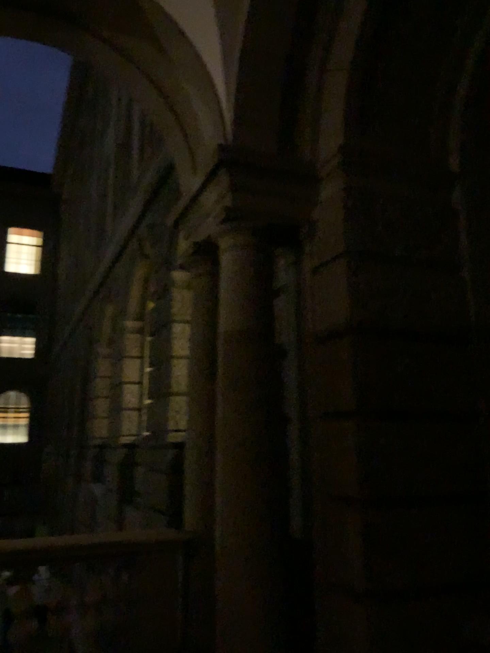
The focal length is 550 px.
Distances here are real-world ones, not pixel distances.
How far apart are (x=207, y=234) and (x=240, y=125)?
2.76 feet

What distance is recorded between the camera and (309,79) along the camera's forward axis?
3.97m

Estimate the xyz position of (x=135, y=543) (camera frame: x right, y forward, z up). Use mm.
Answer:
(-722, 3629, -1487)

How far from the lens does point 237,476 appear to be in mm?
3312

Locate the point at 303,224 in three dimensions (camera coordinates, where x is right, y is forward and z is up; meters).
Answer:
(0.43, 3.91, 0.68)

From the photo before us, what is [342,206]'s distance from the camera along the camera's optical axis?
3.61 meters

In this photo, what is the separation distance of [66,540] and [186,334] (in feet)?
5.54

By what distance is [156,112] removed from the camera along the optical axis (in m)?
4.70

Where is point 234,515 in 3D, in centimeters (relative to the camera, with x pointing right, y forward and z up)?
(-5, 327, -117)

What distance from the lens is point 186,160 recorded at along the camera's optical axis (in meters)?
4.47

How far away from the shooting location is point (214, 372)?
159 inches

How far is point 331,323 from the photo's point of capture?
11.7ft

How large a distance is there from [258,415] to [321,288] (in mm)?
964

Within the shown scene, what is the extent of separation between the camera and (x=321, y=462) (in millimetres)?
3521

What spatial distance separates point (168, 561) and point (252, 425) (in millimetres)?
1198

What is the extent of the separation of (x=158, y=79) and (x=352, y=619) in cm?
409

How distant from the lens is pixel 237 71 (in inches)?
147
